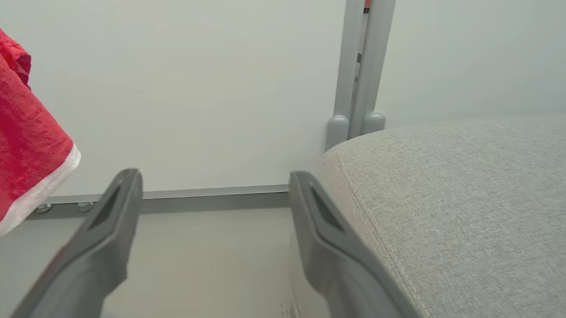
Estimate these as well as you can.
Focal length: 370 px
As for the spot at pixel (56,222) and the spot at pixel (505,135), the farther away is the spot at pixel (56,222).
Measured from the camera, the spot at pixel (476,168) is 14.9 in away.
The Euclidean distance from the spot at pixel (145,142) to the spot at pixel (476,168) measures 21.1 in.
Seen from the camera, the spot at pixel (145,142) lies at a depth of 27.1 in.
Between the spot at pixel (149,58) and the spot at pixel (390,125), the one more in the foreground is the spot at pixel (149,58).
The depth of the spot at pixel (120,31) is 22.5 in.
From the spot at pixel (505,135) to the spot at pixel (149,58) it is 19.9 in.
